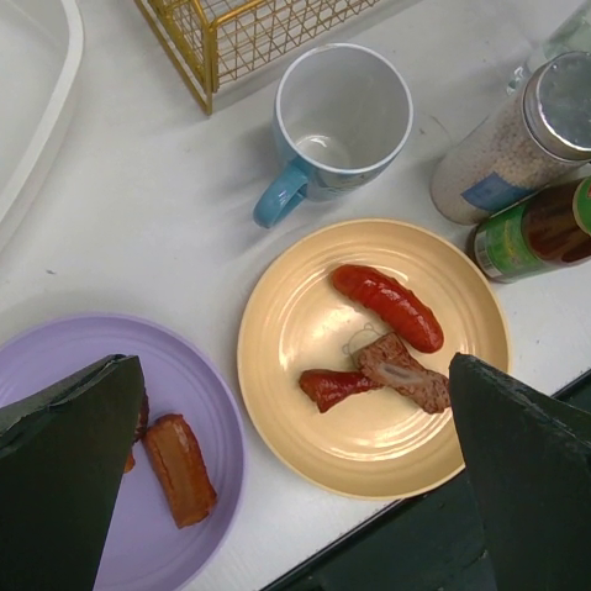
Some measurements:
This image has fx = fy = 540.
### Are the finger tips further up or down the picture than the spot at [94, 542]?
up

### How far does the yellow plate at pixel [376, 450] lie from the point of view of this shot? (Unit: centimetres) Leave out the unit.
38.8

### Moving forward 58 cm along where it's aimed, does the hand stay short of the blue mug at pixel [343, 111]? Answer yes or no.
no

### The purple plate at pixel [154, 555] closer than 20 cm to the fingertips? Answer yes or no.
no

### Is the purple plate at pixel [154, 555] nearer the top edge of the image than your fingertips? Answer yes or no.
no

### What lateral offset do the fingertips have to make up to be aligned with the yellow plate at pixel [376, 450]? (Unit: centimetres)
5.8 to the right

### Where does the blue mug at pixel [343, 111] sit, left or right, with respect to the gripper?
right

